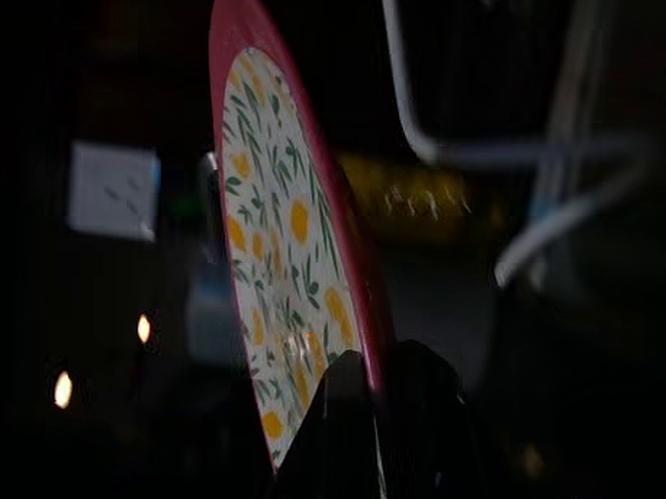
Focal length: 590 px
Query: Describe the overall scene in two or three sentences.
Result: A round, flat object with a decorated face and a reddish-pink rim stands out in a very dark setting, seen at a steep angle. Dark gripper-like shapes are at its lower edge, and a pale bent bar is at the upper right. The background is blurry, with a pale rectangle and two small bright spots on the left.
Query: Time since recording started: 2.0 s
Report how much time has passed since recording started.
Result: 2.0 seconds have passed since recording started.
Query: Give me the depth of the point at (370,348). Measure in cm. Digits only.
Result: 9.0
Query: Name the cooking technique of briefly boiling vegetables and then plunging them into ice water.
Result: Blanching
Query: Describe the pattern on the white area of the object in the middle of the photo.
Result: It has yellow-orange fruit-like shapes scattered among green leaves.
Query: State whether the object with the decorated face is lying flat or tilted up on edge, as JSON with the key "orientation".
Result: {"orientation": "tilted up on edge"}
